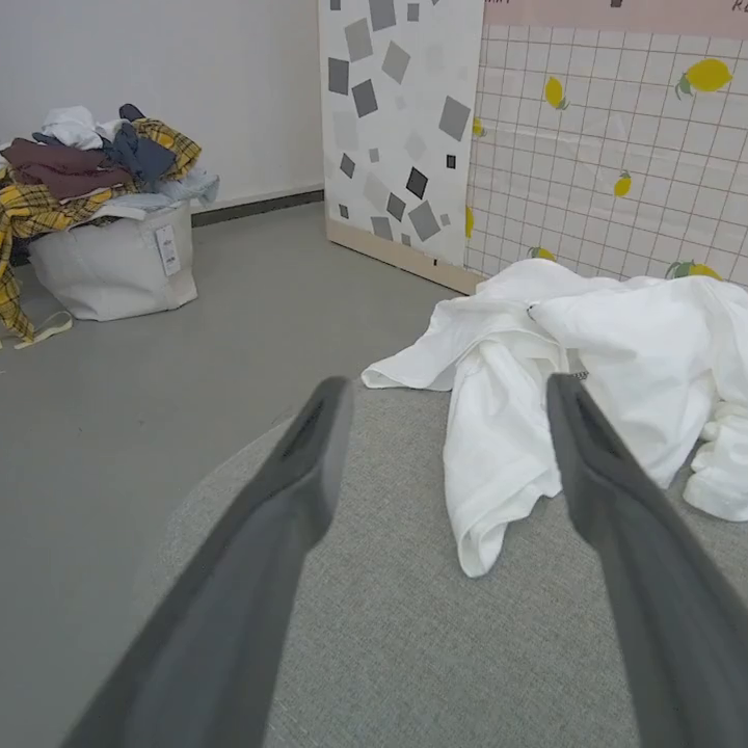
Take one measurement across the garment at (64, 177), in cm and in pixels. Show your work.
Actual span ≈ 10.7 cm
Edges: (61, 200), (70, 146)
Apparent span = sqrt((70 - 61)^2 + (200 - 146)^2) = 55 px
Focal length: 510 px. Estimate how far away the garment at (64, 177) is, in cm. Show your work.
Depth = focal length * actual span / apparent span = 510 * 10.7 / 55 = 99.2 cm
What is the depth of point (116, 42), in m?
1.403
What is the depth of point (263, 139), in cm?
181.1
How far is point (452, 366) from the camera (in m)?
0.379
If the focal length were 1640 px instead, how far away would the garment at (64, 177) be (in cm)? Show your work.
Depth = focal length * actual span / apparent span = 1640 * 10.7 / 55 = 319.1 cm
